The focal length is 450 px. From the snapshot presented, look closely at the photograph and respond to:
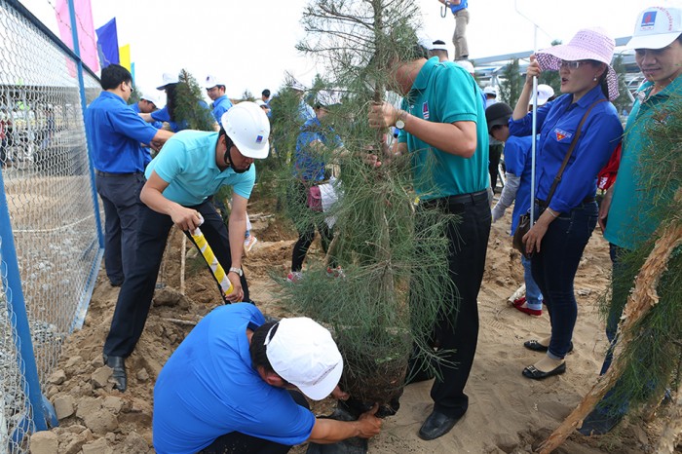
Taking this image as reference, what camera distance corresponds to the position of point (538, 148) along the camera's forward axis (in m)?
2.98

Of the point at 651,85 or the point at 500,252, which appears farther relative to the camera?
the point at 500,252

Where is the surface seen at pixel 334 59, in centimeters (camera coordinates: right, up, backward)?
(-3, 78, -211)

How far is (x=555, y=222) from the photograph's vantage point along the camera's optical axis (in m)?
2.57

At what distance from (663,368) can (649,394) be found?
19 cm

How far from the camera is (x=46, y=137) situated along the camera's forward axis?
130 inches

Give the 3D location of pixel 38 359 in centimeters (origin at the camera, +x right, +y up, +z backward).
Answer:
(-181, -80, -271)

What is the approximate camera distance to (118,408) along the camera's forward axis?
98.2 inches

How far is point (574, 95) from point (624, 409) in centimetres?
170

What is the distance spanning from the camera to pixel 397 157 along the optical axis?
2.19 m

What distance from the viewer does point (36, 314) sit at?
3.00 meters

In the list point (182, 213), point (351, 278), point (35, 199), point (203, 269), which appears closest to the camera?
point (351, 278)

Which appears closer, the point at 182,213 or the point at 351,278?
the point at 351,278

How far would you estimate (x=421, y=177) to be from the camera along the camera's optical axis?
221cm

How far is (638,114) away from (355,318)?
1728 millimetres

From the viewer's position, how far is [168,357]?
319 cm

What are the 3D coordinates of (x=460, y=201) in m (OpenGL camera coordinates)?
(0.59, 0.13, -2.22)

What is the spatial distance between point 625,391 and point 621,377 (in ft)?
0.20

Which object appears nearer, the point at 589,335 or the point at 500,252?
the point at 589,335

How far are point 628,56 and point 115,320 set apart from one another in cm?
1183

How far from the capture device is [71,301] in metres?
3.65

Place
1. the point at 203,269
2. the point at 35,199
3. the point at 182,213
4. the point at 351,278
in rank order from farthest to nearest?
the point at 203,269, the point at 35,199, the point at 182,213, the point at 351,278

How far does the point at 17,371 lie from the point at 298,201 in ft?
5.26
